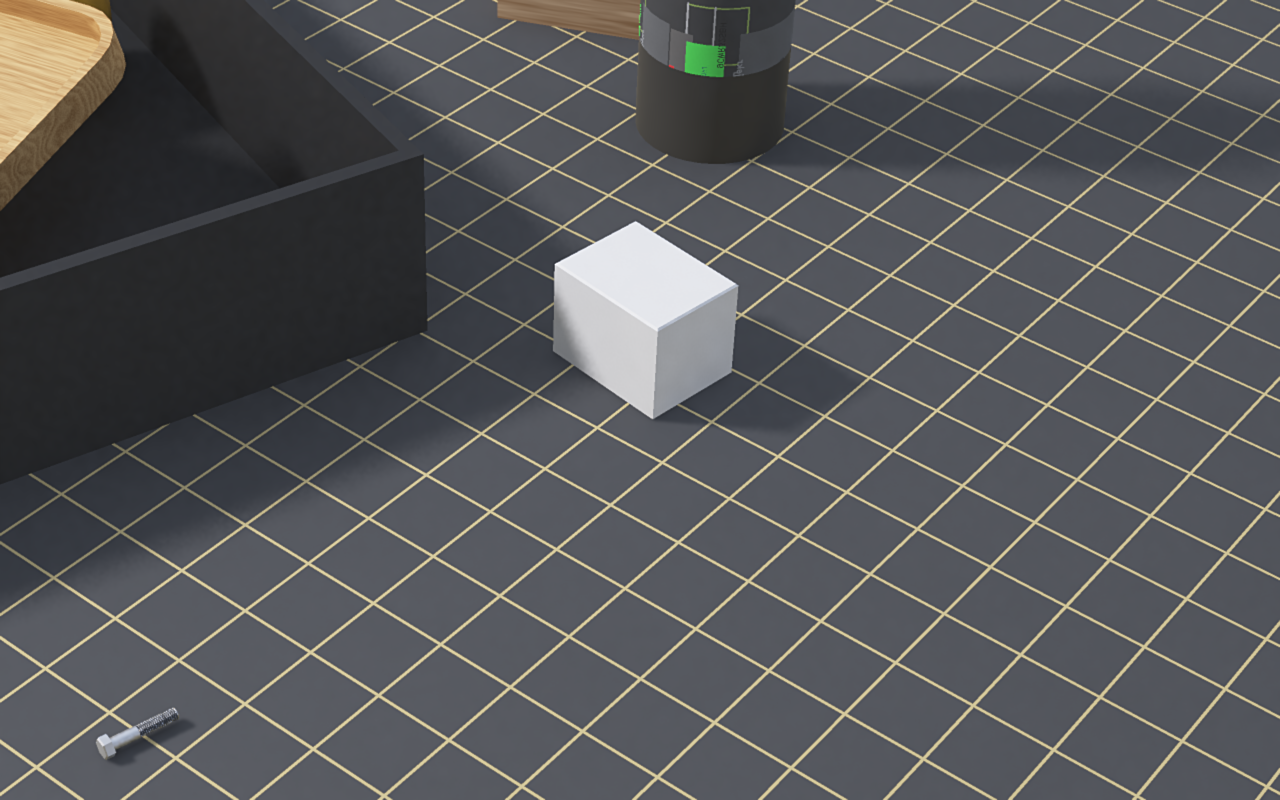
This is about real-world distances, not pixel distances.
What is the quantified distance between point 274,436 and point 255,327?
0.122ft

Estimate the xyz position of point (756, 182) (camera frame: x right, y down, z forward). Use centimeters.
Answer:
(4.5, -8.5, 93.1)

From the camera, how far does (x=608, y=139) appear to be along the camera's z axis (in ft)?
3.119

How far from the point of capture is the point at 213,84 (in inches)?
36.75

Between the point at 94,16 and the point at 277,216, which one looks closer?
the point at 277,216

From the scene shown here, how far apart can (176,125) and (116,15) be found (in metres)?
0.091

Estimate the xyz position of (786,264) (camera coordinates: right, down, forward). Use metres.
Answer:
(0.055, -0.050, 0.890)

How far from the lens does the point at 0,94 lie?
851 mm

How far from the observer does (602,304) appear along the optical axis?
809mm

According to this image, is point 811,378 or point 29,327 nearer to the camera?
point 29,327

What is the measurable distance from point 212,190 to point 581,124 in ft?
0.496

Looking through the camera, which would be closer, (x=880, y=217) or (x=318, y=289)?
(x=318, y=289)

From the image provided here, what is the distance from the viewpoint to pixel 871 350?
852 mm

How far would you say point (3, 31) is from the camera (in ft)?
2.871

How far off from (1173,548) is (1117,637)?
0.048 meters

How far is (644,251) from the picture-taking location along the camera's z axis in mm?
826

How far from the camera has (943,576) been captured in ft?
2.501

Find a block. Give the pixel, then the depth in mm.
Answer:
(644, 319), 796 mm
